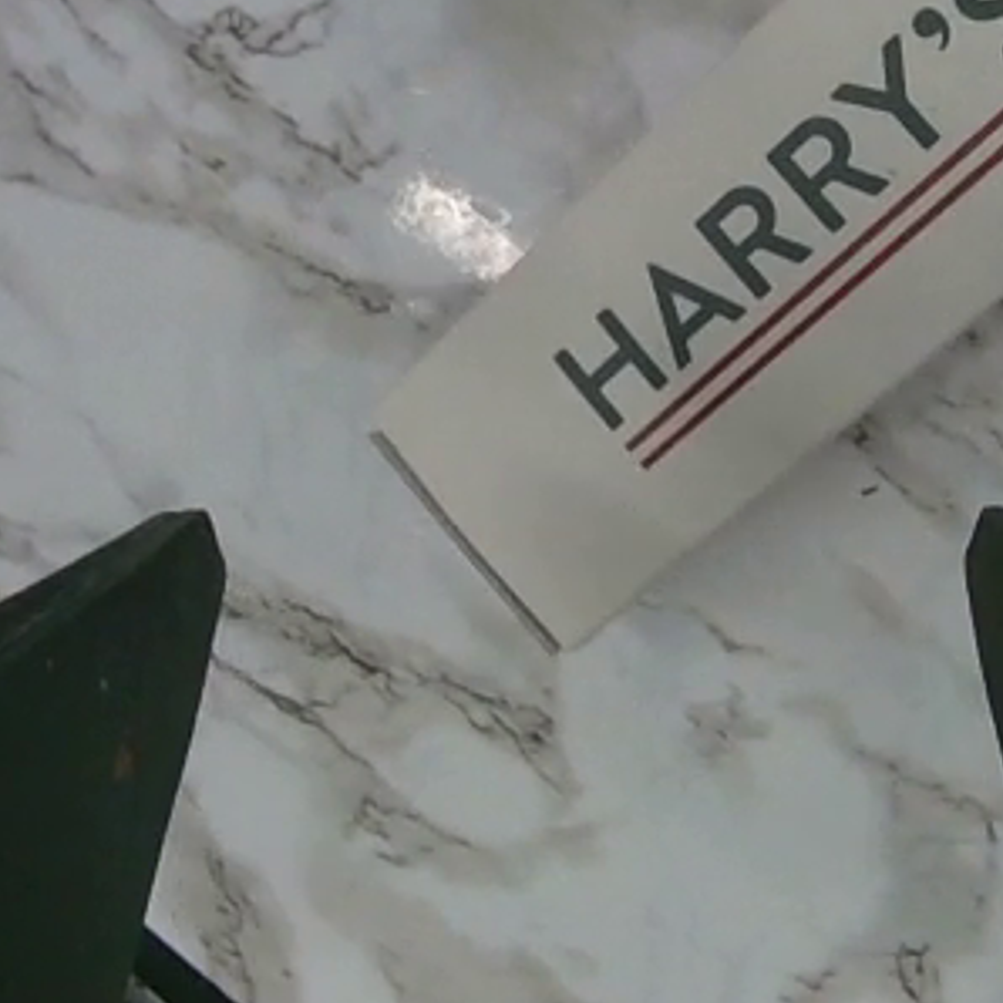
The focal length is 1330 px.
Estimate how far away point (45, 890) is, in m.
0.105
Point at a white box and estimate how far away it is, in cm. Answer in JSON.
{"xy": [886, 146], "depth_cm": 19.8}
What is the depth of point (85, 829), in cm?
11.3
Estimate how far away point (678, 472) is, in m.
0.217
